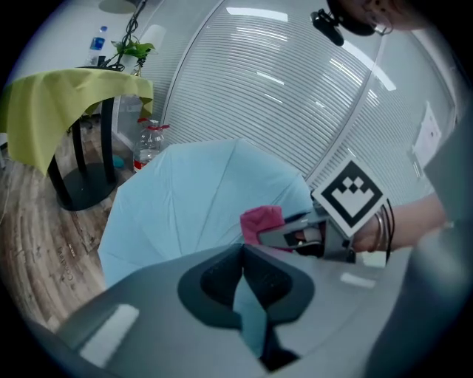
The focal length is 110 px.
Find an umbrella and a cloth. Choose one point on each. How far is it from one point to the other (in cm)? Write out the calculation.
Umbrella: pixel (182, 205), depth ≈ 23.2 cm
Cloth: pixel (261, 218), depth ≈ 19.0 cm
Difference in the image plane ≈ 16.6 cm
Depth difference = 23.2 - 19.0 = 4.2 cm
Straight-line distance = sqrt(difference in the image plane^2 + depth difference^2) = sqrt(16.6^2 + 4.2^2) = 17.1 cm
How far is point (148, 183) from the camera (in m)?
0.264
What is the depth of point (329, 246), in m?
0.098
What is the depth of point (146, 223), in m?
0.204
